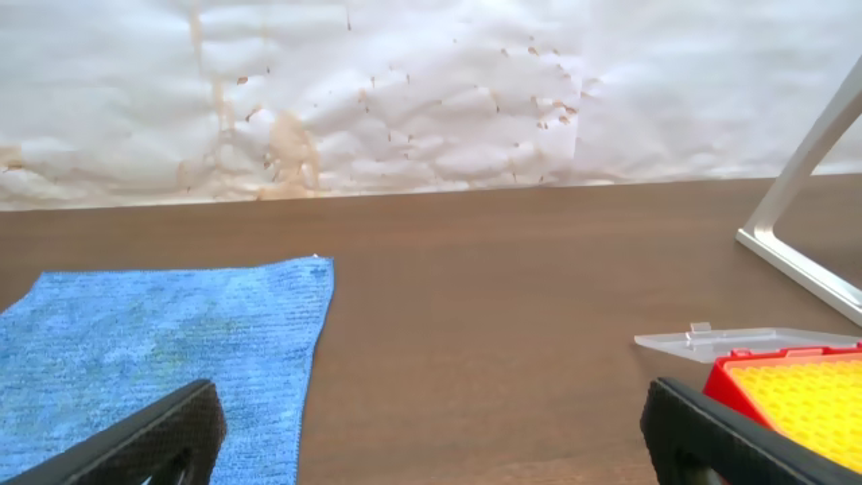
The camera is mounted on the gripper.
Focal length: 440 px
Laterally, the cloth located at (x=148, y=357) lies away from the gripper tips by two hundred twenty-eight millimetres left.
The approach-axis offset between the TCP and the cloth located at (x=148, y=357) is one hundred eighty-one millimetres.
